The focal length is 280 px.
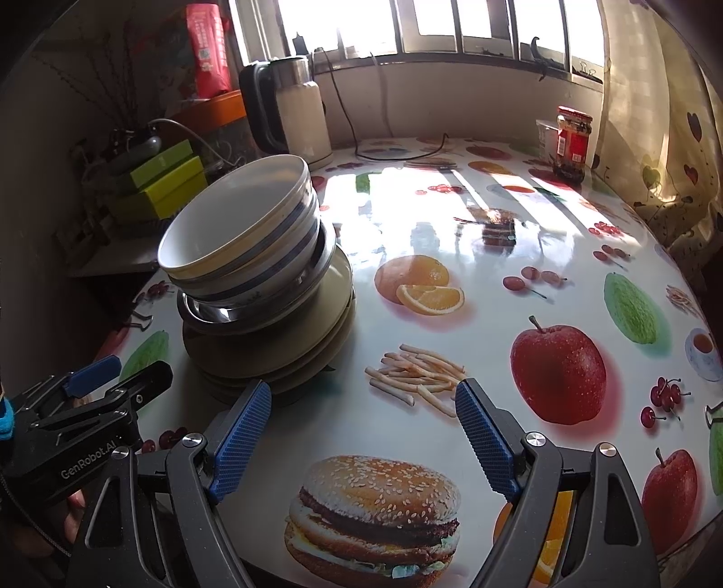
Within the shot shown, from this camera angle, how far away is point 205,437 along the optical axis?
0.240 feet

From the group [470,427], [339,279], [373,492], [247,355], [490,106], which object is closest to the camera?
[470,427]

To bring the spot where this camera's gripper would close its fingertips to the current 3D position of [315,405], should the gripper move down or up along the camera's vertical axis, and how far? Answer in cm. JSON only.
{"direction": "down", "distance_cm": 2.8}

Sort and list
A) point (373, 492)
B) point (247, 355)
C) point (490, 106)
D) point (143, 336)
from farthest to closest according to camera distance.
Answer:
point (490, 106), point (143, 336), point (247, 355), point (373, 492)

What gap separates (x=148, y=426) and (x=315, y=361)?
167 mm

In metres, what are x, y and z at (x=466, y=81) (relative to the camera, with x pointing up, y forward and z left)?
(0.525, 0.451, -0.243)

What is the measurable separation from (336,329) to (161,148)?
0.61 metres

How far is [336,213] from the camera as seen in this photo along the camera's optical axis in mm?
339

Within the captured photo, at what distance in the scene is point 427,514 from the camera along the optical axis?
0.12m

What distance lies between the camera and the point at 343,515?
0.400 feet

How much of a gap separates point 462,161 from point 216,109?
54.1 centimetres

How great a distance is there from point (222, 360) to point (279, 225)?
105mm

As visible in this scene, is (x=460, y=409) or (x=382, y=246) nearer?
(x=460, y=409)

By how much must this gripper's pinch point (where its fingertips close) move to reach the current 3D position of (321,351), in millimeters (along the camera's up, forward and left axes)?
(8, 50, 27)

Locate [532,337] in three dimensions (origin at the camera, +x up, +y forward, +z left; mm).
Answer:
(-22, 179, -128)

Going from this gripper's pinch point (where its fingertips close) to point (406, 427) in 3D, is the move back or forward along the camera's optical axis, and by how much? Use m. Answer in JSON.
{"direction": "forward", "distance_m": 0.026}

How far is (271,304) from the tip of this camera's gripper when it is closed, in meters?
0.07

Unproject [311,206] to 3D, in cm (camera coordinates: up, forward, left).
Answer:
(5.7, 14.7, 2.8)

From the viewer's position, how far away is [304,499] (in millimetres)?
130

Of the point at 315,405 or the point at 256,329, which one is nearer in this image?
the point at 256,329

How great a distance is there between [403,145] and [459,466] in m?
0.60

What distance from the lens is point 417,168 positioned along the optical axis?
0.42 meters

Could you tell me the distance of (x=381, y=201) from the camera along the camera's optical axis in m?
0.35

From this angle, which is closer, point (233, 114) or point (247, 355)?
point (247, 355)

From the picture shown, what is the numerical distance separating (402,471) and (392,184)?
0.36 metres

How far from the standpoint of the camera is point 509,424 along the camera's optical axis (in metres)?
0.08

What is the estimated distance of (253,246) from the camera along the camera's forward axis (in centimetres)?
12.5
